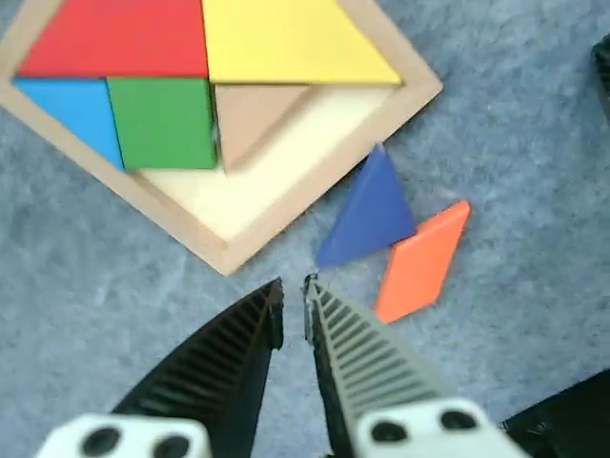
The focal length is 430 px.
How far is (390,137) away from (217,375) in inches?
4.61

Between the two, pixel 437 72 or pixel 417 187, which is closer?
pixel 437 72

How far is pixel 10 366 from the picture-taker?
9.20 inches

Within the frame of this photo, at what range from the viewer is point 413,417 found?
0.074m

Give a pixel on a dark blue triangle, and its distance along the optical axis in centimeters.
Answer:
(370, 210), 17.3 centimeters

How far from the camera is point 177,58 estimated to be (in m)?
0.149

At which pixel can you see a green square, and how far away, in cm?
(162, 119), 15.9 cm

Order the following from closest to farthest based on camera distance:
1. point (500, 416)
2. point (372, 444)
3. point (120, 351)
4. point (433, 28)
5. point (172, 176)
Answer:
point (372, 444), point (433, 28), point (172, 176), point (120, 351), point (500, 416)

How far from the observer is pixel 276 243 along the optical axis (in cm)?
19.5

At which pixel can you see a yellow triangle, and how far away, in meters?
(285, 42), 0.146 meters

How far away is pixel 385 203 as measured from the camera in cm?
17.3

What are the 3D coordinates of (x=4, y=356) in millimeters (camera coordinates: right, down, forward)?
(-161, 67, 230)

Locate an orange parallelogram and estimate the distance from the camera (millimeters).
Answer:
(423, 260), 188 millimeters

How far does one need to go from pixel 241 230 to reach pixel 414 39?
0.102 metres

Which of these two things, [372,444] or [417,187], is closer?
[372,444]

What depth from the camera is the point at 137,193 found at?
0.175 m

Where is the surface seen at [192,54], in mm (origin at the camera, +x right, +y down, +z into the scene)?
(-39, -60, 148)

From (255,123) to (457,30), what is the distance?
0.078 m

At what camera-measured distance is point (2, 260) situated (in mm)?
201

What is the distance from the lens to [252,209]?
0.184 meters

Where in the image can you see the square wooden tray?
(315,176)

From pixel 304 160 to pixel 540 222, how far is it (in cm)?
10.7

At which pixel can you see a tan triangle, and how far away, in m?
(250, 113), 0.158 m
